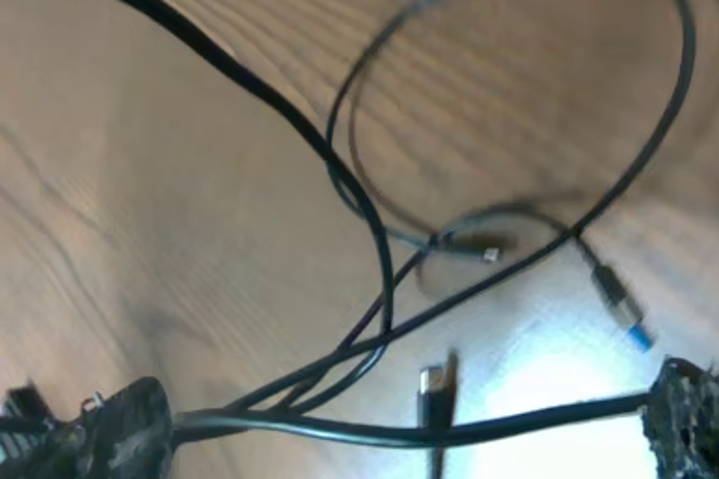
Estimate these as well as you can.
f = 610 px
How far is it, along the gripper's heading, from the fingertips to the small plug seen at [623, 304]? Approx. 6.1 in.
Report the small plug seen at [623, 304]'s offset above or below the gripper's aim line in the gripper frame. Down by 3.0 in.
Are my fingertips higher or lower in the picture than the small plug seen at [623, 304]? Lower.
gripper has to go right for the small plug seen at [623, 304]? Yes.
